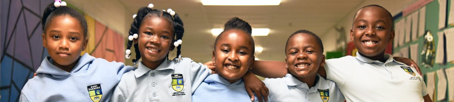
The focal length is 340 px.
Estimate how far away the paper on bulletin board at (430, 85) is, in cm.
401.6
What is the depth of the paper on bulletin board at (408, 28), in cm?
461.7
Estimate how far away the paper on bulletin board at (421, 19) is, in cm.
418.8
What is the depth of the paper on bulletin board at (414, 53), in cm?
440.2
